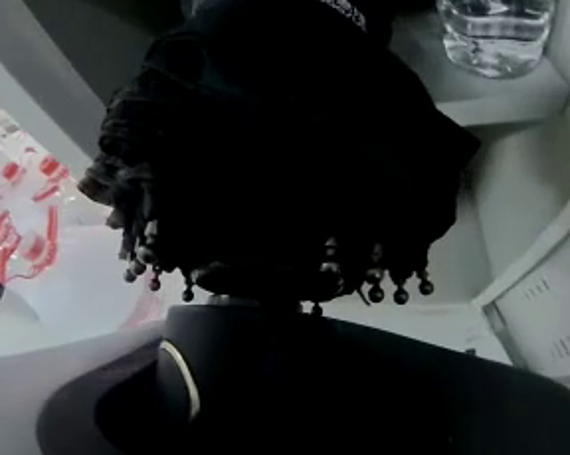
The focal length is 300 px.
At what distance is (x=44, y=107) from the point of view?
0.344ft

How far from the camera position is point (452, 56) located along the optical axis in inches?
6.40

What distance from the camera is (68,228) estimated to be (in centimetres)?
57.6

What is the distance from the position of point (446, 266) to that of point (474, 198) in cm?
9.3

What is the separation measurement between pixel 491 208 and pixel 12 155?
136.1 cm

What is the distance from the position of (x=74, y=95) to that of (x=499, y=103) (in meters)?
0.240

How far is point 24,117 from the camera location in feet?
0.356

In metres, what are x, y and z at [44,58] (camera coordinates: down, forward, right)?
(-0.071, 0.095, -0.108)

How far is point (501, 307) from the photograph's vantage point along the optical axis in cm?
27.0

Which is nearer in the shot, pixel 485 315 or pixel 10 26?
pixel 10 26

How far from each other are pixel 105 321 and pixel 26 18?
0.760 m

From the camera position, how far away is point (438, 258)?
0.344 metres

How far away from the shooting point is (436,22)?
7.50 inches

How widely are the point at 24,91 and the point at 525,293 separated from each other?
36.2 cm

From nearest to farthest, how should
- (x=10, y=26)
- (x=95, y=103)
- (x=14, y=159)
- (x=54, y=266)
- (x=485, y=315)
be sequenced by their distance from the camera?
(x=10, y=26) → (x=95, y=103) → (x=485, y=315) → (x=54, y=266) → (x=14, y=159)

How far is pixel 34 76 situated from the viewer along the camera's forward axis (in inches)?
3.74

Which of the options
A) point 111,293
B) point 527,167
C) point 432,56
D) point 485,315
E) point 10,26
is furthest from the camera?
point 111,293

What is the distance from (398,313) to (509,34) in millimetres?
302

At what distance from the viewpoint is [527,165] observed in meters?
0.217

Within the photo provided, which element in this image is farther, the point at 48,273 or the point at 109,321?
the point at 109,321

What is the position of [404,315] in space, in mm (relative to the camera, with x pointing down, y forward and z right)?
(105, 345, 139)

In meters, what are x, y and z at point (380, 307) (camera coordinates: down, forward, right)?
(0.096, 0.350, 0.112)

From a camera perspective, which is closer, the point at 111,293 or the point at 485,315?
the point at 485,315
